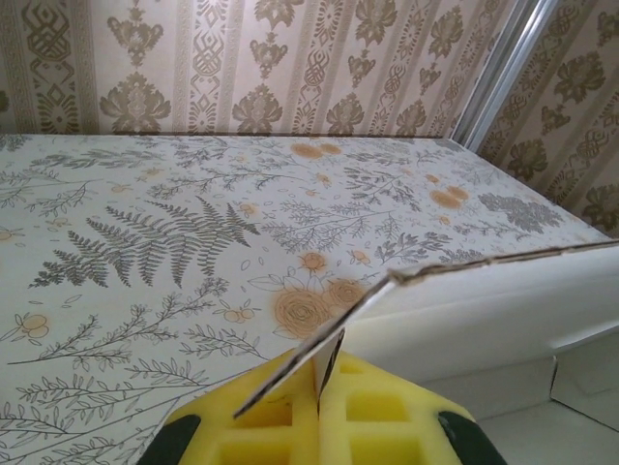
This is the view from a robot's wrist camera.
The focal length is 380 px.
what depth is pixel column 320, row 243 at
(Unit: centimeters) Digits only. 32.5
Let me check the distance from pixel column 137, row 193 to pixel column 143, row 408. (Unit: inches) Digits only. 7.5
